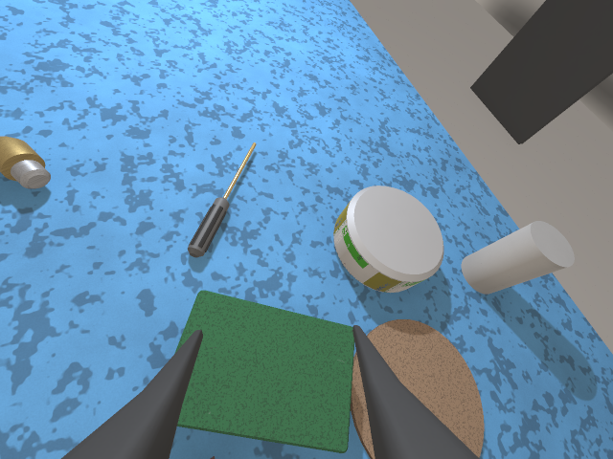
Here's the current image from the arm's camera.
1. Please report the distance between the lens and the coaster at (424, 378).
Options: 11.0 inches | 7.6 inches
7.6 inches
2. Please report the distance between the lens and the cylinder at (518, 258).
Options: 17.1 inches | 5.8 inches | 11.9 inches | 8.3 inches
8.3 inches
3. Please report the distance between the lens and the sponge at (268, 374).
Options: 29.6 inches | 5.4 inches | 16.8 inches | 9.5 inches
5.4 inches
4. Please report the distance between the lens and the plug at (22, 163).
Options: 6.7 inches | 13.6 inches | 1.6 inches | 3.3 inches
6.7 inches
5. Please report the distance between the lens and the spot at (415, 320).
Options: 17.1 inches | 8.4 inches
8.4 inches
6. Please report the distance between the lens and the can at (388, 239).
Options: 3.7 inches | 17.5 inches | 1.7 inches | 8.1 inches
8.1 inches
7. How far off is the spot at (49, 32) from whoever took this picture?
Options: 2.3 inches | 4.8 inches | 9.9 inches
9.9 inches
